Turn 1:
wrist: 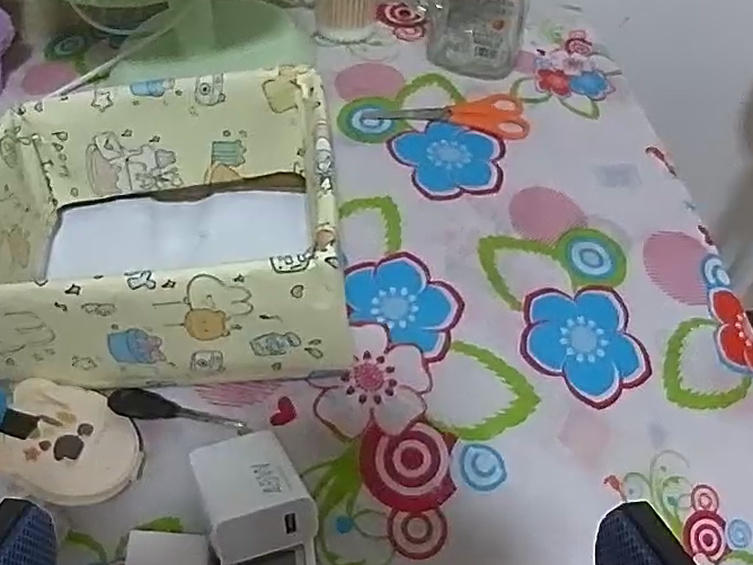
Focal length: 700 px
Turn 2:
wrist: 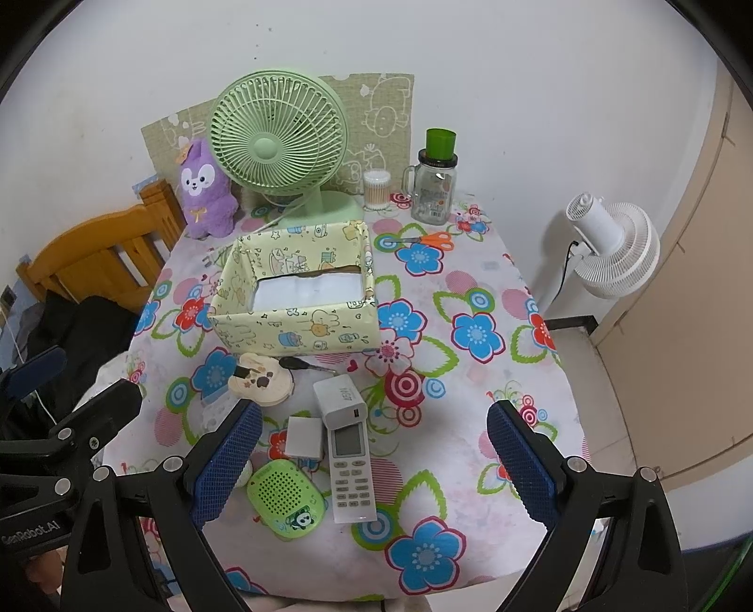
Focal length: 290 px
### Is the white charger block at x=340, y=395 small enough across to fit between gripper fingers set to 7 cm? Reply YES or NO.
YES.

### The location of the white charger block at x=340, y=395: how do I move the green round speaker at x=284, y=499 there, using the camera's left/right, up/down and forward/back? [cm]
6.0 right, then 11.3 up, then 4.0 forward

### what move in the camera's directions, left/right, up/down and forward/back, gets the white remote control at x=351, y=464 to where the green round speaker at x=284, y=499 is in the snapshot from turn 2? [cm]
7.2 left, then 4.3 down, then 1.7 back

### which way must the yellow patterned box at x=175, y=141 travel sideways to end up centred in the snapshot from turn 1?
right

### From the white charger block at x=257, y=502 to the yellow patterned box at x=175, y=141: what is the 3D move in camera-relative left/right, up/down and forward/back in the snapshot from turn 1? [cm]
6.3 left, then 18.6 up, then 12.2 forward

